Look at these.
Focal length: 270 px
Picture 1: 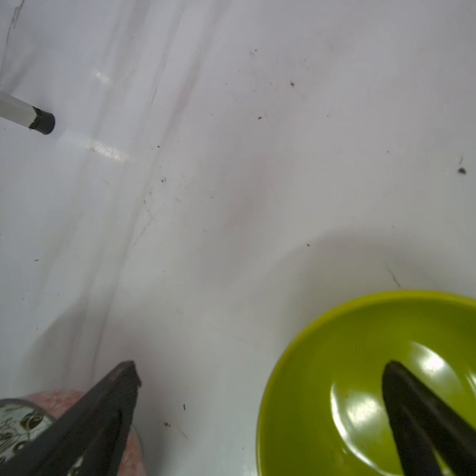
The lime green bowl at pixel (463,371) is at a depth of 4.9 inches.
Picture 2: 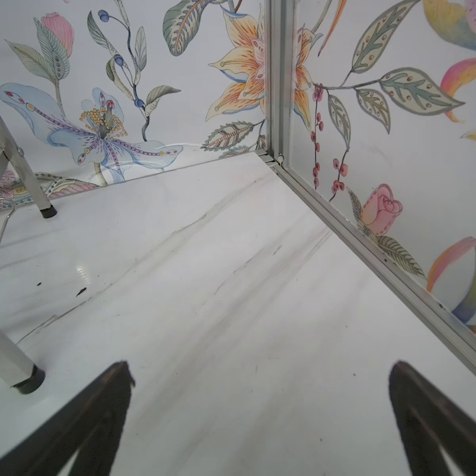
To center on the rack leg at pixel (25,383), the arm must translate left.
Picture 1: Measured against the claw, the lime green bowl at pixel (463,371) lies right.
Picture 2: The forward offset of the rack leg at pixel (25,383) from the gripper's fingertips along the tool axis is 2.4 inches.
